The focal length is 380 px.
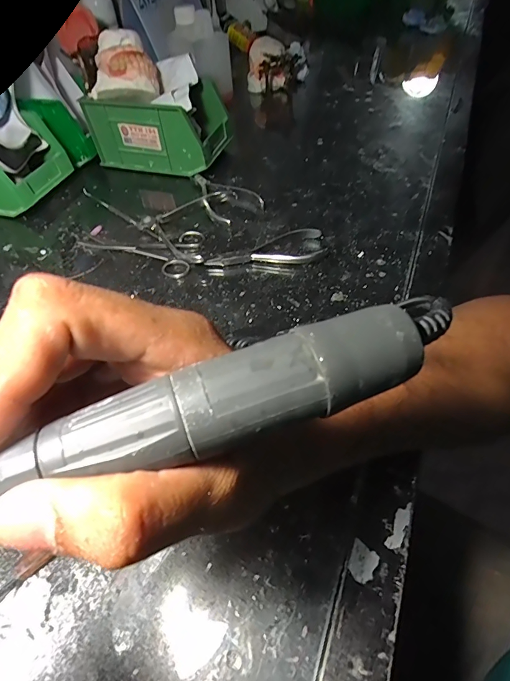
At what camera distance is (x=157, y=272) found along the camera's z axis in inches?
15.54

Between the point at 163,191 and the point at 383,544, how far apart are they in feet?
1.71

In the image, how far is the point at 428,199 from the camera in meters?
0.45

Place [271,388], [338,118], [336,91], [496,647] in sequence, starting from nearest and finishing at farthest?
[271,388]
[496,647]
[338,118]
[336,91]

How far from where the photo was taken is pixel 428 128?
57.7 centimetres

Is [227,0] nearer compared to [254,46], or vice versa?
[254,46]

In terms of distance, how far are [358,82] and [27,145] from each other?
4.275ft

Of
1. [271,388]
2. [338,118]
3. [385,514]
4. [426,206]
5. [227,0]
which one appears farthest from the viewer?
[227,0]

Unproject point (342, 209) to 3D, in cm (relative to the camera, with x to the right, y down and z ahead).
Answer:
(10.3, -15.5, 44.9)

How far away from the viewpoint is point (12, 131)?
1.504ft

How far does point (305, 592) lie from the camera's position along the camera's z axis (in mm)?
215

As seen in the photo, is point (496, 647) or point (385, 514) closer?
point (385, 514)

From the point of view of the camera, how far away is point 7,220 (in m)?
0.48

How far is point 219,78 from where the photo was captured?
66.2cm

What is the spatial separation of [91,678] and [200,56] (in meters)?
0.76

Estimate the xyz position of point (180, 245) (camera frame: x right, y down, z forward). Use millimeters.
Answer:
(-83, -105, 420)

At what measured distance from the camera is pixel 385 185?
1.595 ft

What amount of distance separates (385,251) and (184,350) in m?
0.33

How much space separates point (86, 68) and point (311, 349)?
55.6 centimetres

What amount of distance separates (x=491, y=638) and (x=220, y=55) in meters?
0.85

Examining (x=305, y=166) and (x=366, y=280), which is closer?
(x=366, y=280)

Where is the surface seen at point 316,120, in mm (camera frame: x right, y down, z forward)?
(100, -359, 620)

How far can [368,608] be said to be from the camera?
0.684 ft
